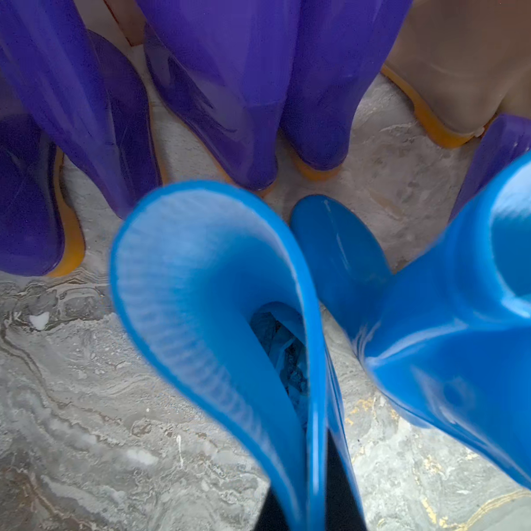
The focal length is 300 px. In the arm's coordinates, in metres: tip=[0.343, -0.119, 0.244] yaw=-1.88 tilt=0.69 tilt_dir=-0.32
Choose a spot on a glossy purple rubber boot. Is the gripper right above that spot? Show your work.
Glossy purple rubber boot: pixel (218, 47)
Going straight down, the gripper lands at: (307, 371)
Offset right in the image ≈ -0.050 m
Offset up in the image ≈ 0.177 m
Image right, in the arm's axes = (cos(yaw), sin(yaw)) = (cos(-1.88), sin(-1.88)) = (-0.304, -0.953)
Image up, in the arm's axes = (-sin(yaw), cos(yaw)) = (0.953, -0.304)
Move = offset right · image right + offset up · image up = -0.050 · (-0.304, -0.953) + 0.177 · (0.953, -0.304) = (0.184, -0.006) m
Goal = tip + move = (0.343, -0.119) + (0.184, -0.006) = (0.527, -0.125) m
Length of the move = √(0.184² + (-0.006)²) = 0.184 m
Lined up (within 0.02 m)? 0.184 ≥ 0.02, so no
